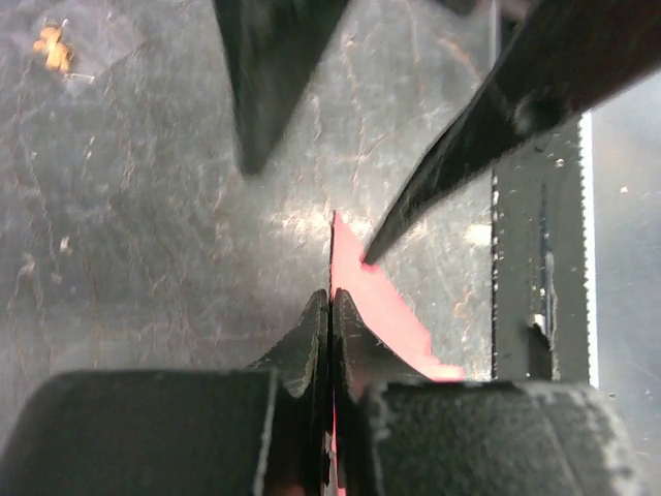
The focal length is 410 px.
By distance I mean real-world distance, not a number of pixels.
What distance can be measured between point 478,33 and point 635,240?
28.4cm

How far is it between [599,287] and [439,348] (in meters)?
0.20

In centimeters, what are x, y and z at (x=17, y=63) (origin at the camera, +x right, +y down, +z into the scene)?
(-21.7, -12.5, 27.2)

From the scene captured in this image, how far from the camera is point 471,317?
1.217ft

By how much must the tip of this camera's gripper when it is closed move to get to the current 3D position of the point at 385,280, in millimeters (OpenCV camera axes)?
(44, 8, 198)

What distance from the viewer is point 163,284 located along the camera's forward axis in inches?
11.38

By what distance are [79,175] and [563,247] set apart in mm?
434

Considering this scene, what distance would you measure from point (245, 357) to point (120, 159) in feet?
0.56

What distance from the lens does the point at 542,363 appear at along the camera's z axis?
389 millimetres

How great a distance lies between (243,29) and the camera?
0.327 feet

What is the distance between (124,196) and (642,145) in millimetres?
542

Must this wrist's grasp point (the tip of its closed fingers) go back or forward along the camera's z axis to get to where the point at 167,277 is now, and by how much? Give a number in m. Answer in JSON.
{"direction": "forward", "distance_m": 0.141}

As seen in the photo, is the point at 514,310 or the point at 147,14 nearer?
the point at 147,14

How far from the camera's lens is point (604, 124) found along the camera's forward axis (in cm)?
44.7

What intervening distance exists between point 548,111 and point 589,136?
1.458 ft

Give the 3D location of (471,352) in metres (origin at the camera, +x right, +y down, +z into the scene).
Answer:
(0.123, 0.095, 0.368)

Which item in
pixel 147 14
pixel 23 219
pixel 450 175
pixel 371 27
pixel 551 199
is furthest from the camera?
pixel 551 199

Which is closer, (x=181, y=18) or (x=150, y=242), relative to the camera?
(x=150, y=242)

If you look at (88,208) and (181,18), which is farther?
(181,18)

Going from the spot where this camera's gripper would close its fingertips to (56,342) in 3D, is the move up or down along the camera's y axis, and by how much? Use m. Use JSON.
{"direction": "down", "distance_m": 0.042}

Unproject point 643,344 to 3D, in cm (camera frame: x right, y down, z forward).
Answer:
(33.4, 10.4, 43.6)

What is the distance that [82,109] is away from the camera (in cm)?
28.2

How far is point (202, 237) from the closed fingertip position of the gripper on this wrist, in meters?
0.18

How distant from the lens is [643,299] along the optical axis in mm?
442

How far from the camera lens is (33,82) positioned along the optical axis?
27.4 cm

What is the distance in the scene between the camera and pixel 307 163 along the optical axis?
1.092 feet

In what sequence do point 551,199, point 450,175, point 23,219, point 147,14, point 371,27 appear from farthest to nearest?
1. point 551,199
2. point 371,27
3. point 147,14
4. point 23,219
5. point 450,175
